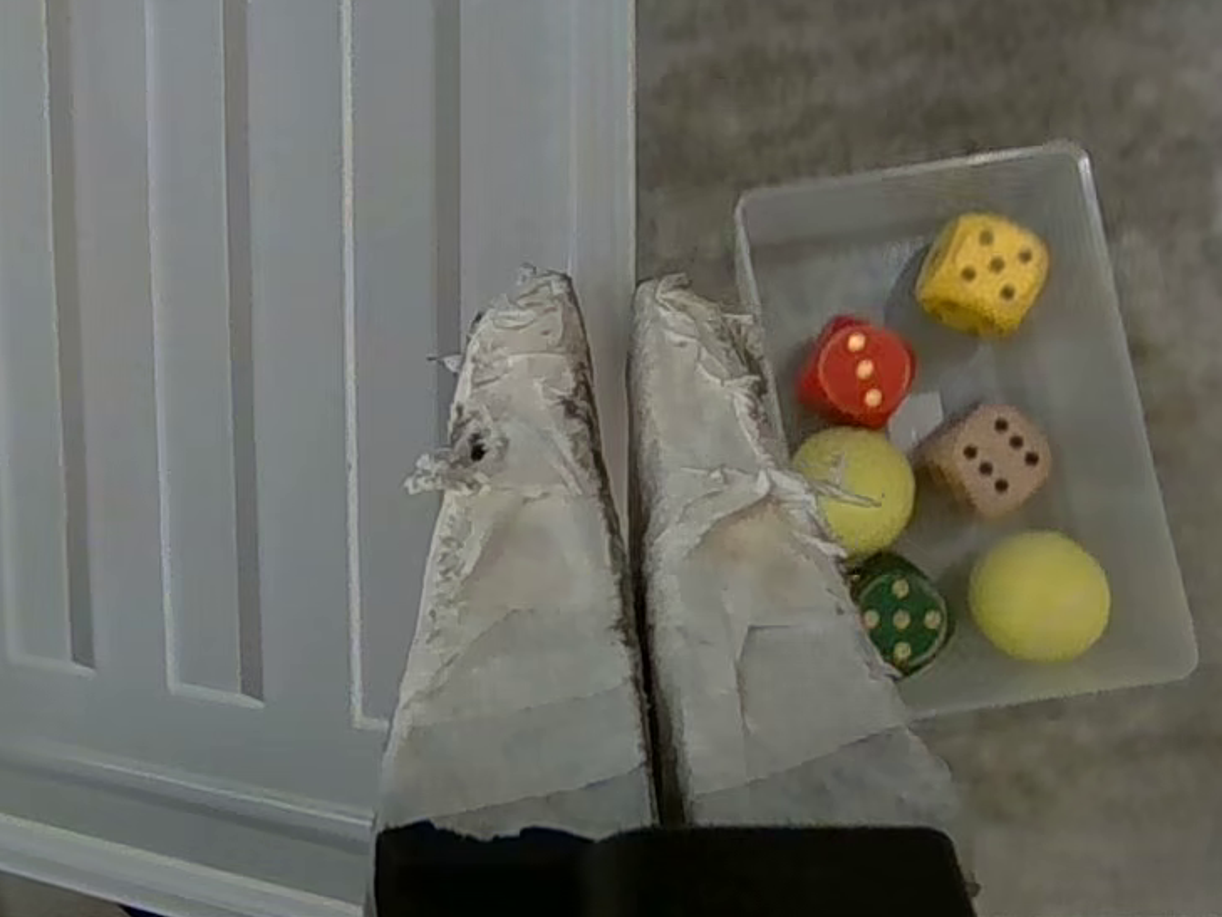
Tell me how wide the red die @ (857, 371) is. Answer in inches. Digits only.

2.1

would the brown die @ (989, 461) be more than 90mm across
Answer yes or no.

No.

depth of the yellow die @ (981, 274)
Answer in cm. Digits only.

56.1

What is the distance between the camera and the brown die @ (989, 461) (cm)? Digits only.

55.1

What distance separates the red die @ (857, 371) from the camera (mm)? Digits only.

558

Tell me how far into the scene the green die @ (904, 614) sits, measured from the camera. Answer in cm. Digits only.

54.1

